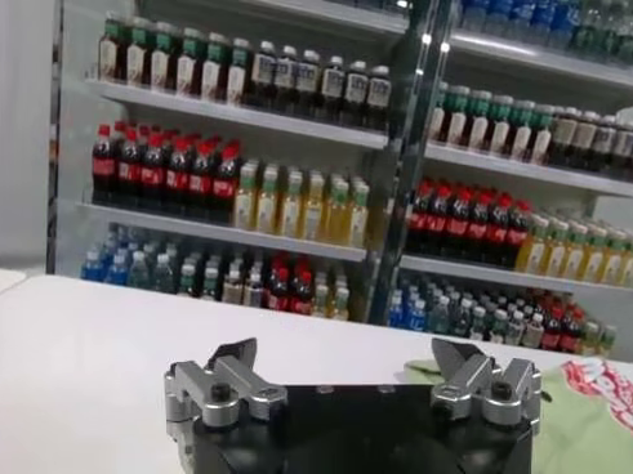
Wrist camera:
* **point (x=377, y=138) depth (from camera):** 1.29 meters.
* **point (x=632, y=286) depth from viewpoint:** 1.46 meters.
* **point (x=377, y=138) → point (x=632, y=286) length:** 1.05 meters.
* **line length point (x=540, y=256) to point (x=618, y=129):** 0.48 meters.
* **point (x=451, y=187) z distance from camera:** 1.53 meters.
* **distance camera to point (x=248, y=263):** 1.49 meters.
